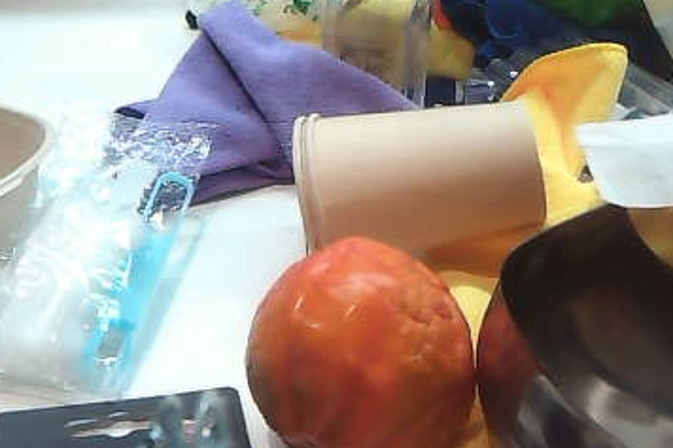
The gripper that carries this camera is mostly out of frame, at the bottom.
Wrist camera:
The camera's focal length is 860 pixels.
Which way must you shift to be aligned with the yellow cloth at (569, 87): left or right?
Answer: right
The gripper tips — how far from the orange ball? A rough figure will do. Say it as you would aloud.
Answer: seven inches
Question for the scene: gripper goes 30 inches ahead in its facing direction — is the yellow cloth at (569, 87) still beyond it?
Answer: nope
